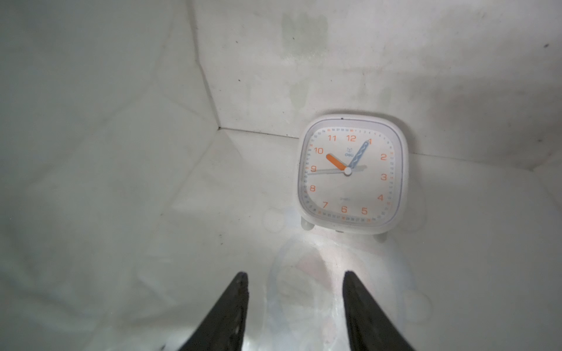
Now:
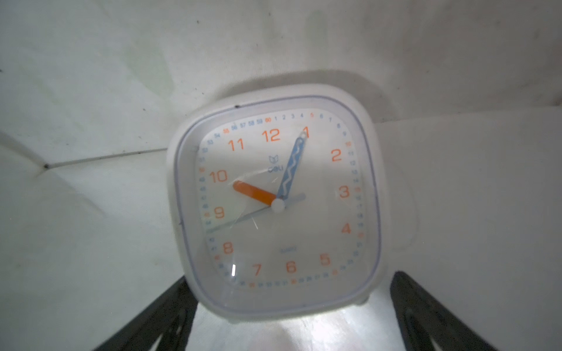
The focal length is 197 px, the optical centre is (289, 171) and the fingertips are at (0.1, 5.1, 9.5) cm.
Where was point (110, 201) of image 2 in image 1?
[246, 153]
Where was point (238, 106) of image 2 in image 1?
[342, 118]
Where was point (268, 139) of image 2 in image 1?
[349, 139]
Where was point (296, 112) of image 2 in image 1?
[367, 130]
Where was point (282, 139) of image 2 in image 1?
[356, 141]
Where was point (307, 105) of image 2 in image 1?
[375, 128]
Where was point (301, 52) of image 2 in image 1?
[374, 104]
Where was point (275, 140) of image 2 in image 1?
[352, 141]
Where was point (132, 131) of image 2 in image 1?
[270, 121]
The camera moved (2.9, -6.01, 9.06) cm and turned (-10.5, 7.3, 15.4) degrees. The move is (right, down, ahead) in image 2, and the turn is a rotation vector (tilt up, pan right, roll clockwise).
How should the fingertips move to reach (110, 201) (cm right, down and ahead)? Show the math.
Same point in image 1: (246, 153)
Lens distortion: small
Corrected for the turn = (246, 153) rotated by (10.5, -7.3, -15.4) degrees = (209, 131)
Disparity in x = 209 - 110 = 99 px
Pixels from centre = 209 - 289 = -80 px
Depth = (focal length · move right - pixels from centre · move ahead) / disparity = (197 · 2.9 - (-80) · 9.06) / 99 = (571.3 - (-724.8)) / 99 = 1296.1 / 99 = 13.1 cm
Right of the camera = (x - centre x) · depth / focal length = (110 - 289) · 13.1 / 197 = -11.9 cm
Down from the camera = (y - centre y) · depth / focal length = (201 - 171) · 13.1 / 197 = 2.0 cm
Offset = (right, down, depth) - fingertips = (-11.9, 2.0, 13.1) - (0.1, 5.1, 9.5) = (-12.0, -3.1, 3.6) cm
Between the fingers? no
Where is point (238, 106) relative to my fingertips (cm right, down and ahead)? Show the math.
Same point in image 1: (342, 118)
Lens distortion: small
Corrected for the turn = (342, 118) rotated by (10.5, -7.3, -15.4) degrees = (297, 69)
Disparity in x = 297 - 238 = 59 px
Pixels from centre = 297 - 289 = 8 px
Depth = (focal length · move right - pixels from centre · move ahead) / disparity = (197 · 2.9 - 8 · 9.06) / 59 = (571.3 - 72.48) / 59 = 498.82 / 59 = 8.5 cm
Right of the camera ≈ -2.2 cm
Down from the camera ≈ -2.6 cm
Offset = (right, down, depth) - fingertips = (-2.2, -2.6, 8.5) - (0.1, 5.1, 9.5) = (-2.3, -7.7, -1.0) cm
Between the fingers? no
